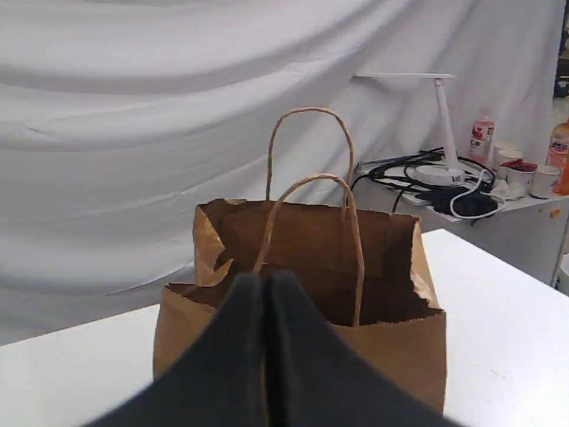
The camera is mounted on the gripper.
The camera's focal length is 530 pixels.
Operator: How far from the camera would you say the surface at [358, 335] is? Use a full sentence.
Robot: The z-distance from the camera to the surface at [358, 335] is 330mm.
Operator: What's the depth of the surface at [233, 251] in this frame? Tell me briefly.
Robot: The camera depth at the surface at [233, 251] is 507mm.
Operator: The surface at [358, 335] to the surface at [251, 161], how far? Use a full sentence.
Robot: The segment joining the surface at [358, 335] and the surface at [251, 161] has a length of 1173mm.
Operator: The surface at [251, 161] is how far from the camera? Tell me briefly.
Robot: The surface at [251, 161] is at a depth of 1474mm.
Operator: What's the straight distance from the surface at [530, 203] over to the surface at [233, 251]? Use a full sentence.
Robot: The distance from the surface at [530, 203] to the surface at [233, 251] is 1513mm.
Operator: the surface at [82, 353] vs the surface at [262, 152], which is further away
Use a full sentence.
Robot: Of the surface at [82, 353] and the surface at [262, 152], the more remote from the camera is the surface at [262, 152].
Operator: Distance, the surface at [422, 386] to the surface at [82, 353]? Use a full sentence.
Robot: The 3D distance between the surface at [422, 386] and the surface at [82, 353] comes to 496mm.
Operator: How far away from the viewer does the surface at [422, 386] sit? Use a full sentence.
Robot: The camera sees the surface at [422, 386] at a depth of 361mm.
